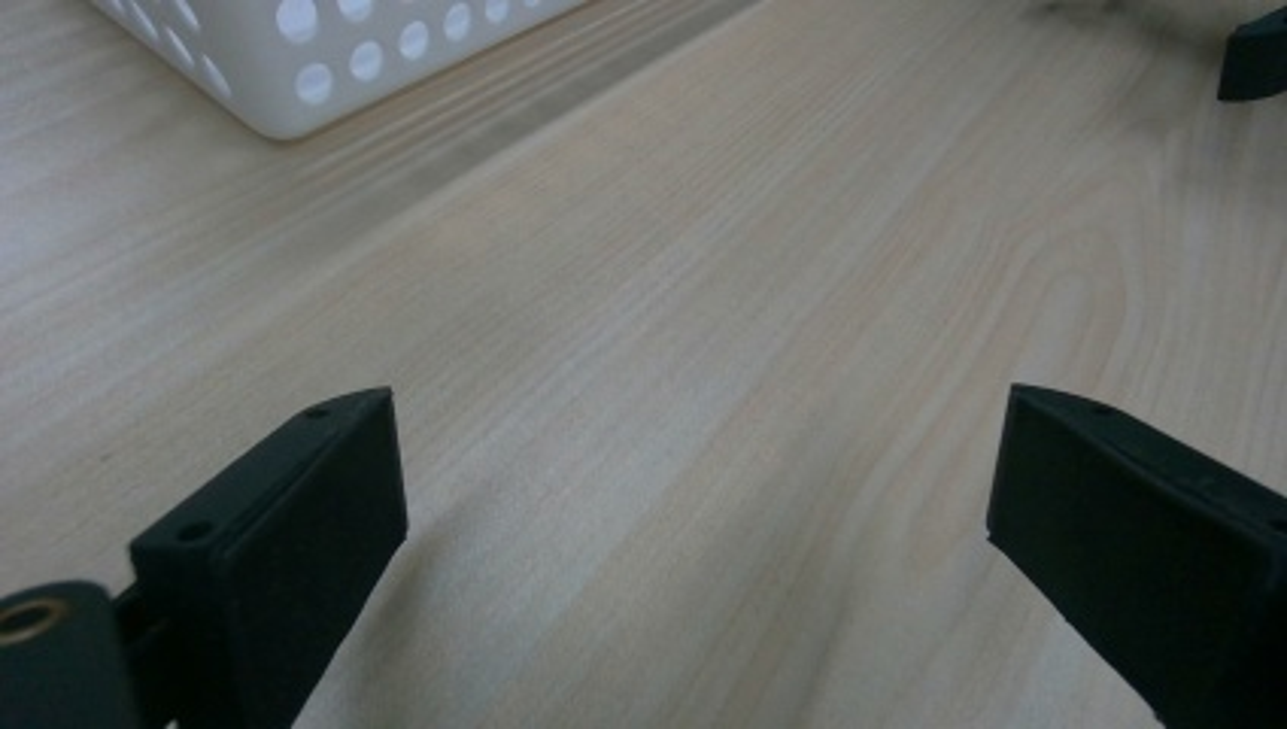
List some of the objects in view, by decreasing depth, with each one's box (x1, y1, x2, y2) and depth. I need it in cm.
white plastic basket: [91, 0, 583, 140]; 13.9 cm
black plastic part: [986, 386, 1287, 729]; 7.4 cm

